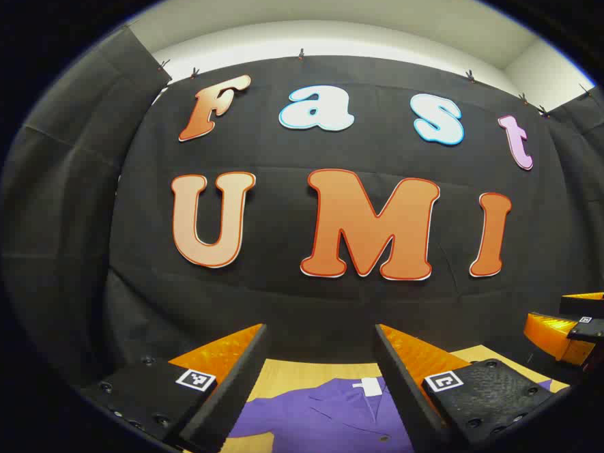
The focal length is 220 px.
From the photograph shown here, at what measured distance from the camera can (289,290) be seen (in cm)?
62.3

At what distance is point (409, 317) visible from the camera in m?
0.585

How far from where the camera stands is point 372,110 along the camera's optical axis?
610 millimetres

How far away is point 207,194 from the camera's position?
0.675m

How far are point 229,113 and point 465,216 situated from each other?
0.915 metres

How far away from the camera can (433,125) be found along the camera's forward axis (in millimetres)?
579

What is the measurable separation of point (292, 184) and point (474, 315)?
0.811 metres

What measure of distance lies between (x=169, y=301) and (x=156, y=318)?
0.488ft

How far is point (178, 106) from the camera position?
28.64 inches

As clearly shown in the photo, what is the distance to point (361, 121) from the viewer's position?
0.617m

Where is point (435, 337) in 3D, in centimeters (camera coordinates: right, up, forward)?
(46.4, -44.9, 57.3)

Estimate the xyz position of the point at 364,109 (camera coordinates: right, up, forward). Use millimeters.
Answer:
(200, 452, 618)

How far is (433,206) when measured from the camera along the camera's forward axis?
1.791 ft

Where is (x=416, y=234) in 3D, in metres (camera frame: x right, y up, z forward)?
(0.319, -0.024, 0.549)

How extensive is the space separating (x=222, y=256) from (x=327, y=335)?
0.445 m

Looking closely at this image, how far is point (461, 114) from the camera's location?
0.563 m

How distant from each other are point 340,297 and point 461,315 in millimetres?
440

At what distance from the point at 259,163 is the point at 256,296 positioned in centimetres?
47.2

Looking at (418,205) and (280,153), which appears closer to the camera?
(418,205)

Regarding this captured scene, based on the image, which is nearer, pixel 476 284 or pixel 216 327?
pixel 476 284
